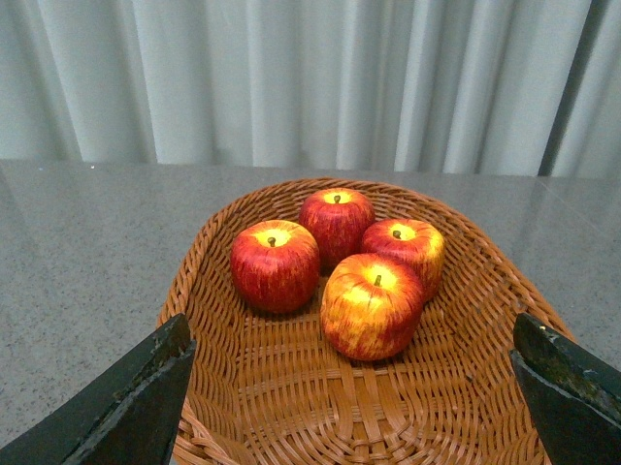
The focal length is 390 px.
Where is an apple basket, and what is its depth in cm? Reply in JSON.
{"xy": [275, 396], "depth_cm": 24.5}
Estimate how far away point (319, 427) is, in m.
0.227
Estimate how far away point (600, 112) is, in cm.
60.2
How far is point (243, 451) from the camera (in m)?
0.206
